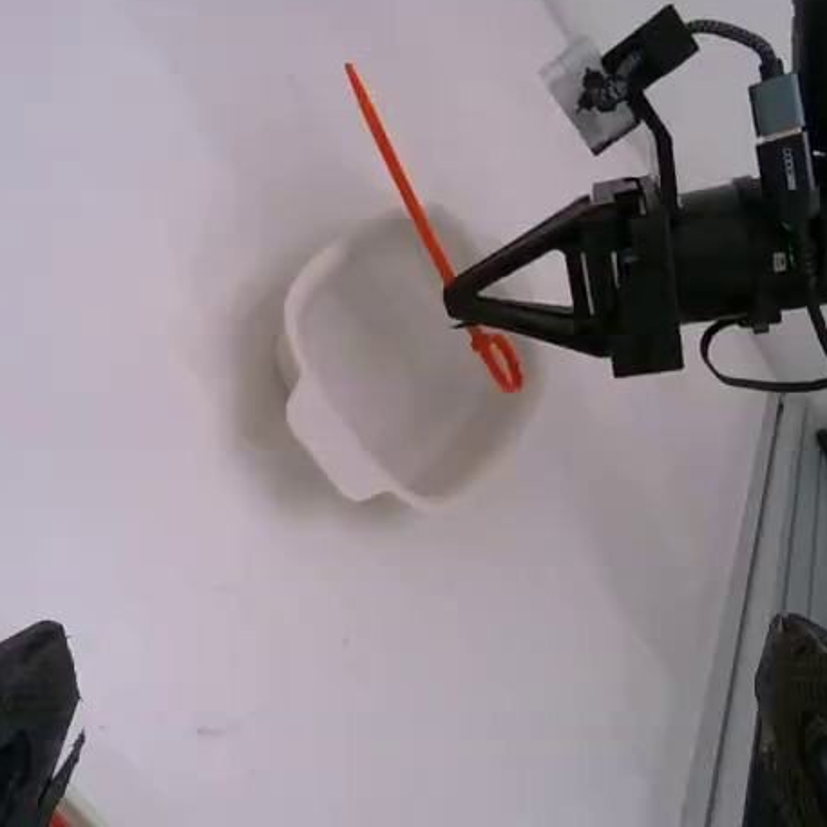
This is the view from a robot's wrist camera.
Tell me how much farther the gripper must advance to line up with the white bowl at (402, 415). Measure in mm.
289 mm
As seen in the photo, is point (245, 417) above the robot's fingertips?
yes
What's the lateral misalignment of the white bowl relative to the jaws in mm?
left 8 mm
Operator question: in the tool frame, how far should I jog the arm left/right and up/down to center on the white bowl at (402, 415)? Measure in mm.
left 8 mm / down 113 mm
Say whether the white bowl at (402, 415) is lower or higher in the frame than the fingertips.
higher
